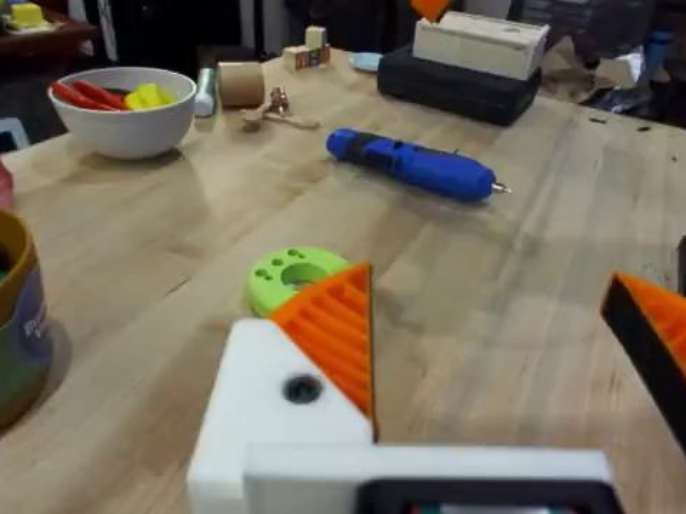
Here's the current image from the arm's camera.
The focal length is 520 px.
what depth is the screwdriver at (406,162) at
[A] 22.9 inches
[B] 11.5 inches
Answer:
A
depth from camera for the spot at (488,479)
[A] 1.7 inches
[B] 3.9 inches
[C] 1.1 inches
[D] 2.5 inches
Answer:
B
Give me the depth of the spot at (520,172).
[A] 25.8 inches
[B] 12.6 inches
[C] 6.2 inches
[D] 52.8 inches
Answer:
A
What's the additional depth of the spot at (319,124) compared with the spot at (592,341)?
[A] 6.9 inches
[B] 23.0 inches
[C] 12.6 inches
Answer:
C
Find the real distance, not the image one, between the screwdriver at (406,162) and the spot at (558,431).
[A] 25.5 inches
[B] 13.3 inches
[C] 48.9 inches
Answer:
B
